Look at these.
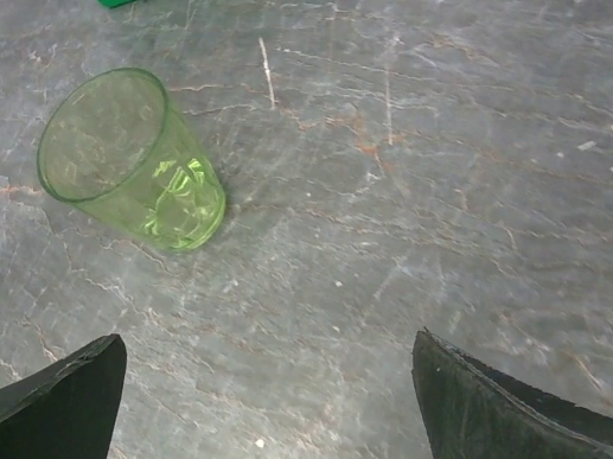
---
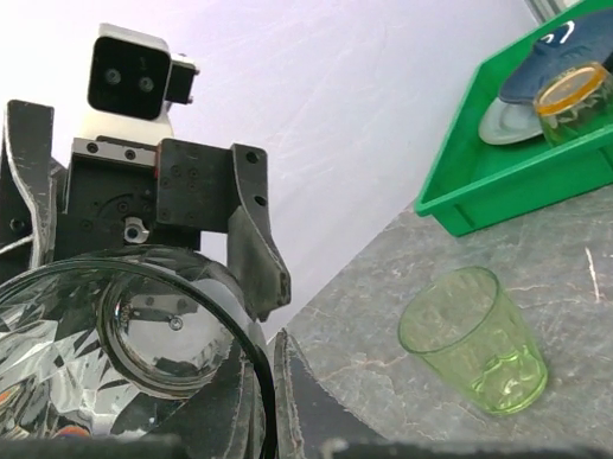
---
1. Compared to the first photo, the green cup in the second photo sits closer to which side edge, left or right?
right
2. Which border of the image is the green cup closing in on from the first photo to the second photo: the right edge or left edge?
right edge
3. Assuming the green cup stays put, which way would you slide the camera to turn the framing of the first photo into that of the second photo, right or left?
left
